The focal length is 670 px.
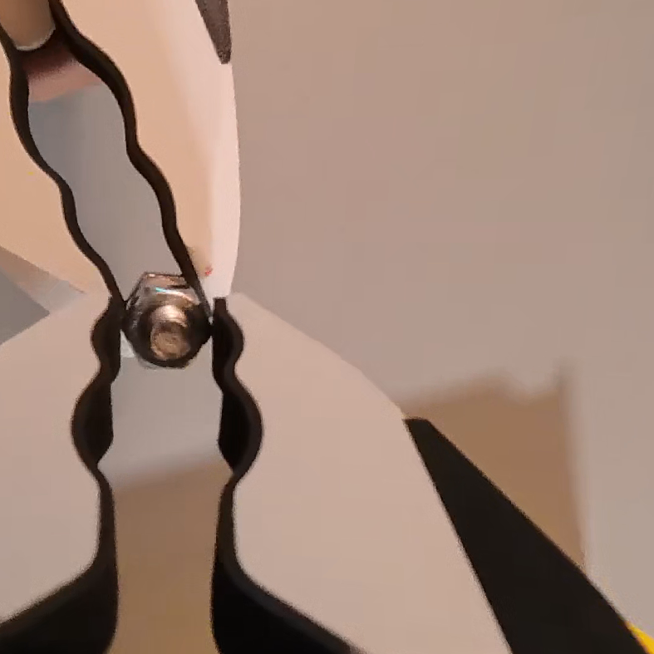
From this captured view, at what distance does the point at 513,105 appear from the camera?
1.103ft

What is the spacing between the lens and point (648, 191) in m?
0.37

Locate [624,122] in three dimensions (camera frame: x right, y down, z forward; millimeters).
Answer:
(131, -95, 360)

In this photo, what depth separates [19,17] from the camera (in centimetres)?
15.5

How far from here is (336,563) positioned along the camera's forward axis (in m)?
0.08

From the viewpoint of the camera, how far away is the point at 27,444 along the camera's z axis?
0.08 metres

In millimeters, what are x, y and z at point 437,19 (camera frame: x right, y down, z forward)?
(42, -132, 313)

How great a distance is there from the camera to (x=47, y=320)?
10.7 cm

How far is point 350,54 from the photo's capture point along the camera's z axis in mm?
301

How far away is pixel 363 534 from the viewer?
0.08 metres

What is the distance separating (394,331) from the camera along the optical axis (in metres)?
0.34
